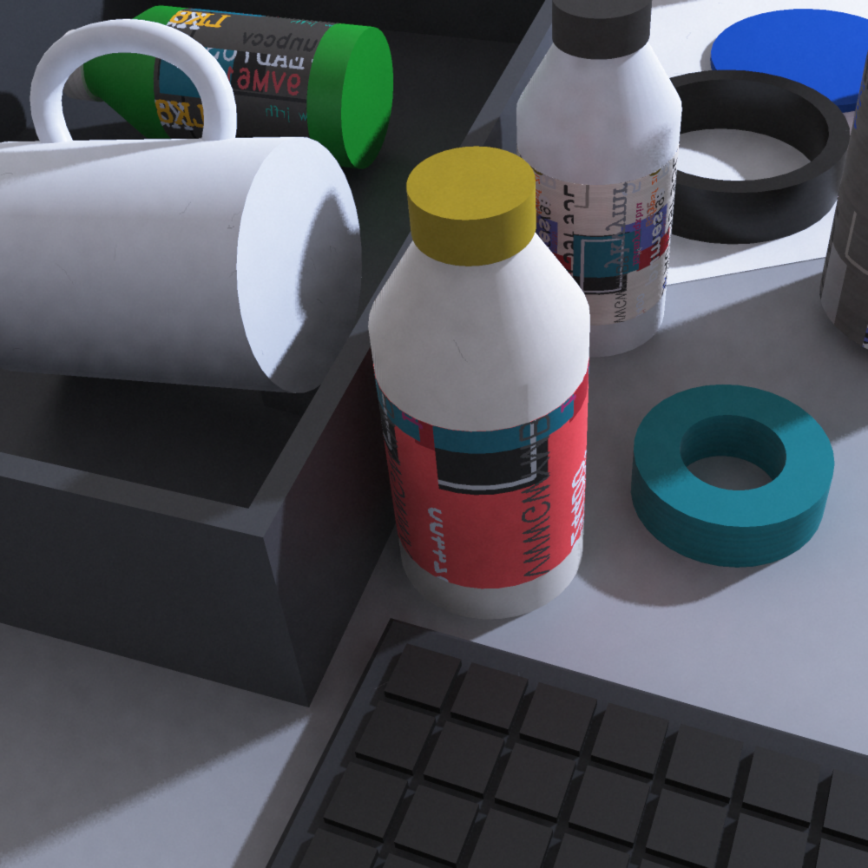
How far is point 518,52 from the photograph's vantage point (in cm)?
43.5

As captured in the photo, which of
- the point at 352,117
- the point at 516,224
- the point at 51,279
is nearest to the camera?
the point at 516,224

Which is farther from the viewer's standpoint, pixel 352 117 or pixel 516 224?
pixel 352 117

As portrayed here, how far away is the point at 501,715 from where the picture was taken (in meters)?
0.310

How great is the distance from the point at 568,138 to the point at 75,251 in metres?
0.154

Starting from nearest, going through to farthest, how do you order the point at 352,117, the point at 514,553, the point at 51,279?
the point at 514,553, the point at 51,279, the point at 352,117

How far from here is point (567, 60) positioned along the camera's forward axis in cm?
36.5

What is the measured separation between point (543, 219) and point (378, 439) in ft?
0.331

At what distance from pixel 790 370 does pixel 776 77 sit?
159 mm

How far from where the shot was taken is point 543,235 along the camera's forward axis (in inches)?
15.75

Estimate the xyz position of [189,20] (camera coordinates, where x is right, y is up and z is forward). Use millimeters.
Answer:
(-102, 172, 497)

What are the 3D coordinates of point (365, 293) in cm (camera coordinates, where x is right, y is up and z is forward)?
(-2.6, 5.4, 45.8)

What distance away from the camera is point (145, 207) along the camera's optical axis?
35.1cm

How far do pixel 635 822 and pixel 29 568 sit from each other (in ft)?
0.579

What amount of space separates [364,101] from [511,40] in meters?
0.126

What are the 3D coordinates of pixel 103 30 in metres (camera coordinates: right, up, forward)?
(-0.103, 0.125, 0.372)

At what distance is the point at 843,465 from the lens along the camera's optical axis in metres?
0.385

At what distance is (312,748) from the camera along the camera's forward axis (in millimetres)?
327

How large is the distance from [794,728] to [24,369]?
27.0cm

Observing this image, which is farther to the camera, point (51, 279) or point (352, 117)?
point (352, 117)

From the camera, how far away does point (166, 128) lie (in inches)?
20.04

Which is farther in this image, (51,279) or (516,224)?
(51,279)

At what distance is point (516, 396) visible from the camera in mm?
289
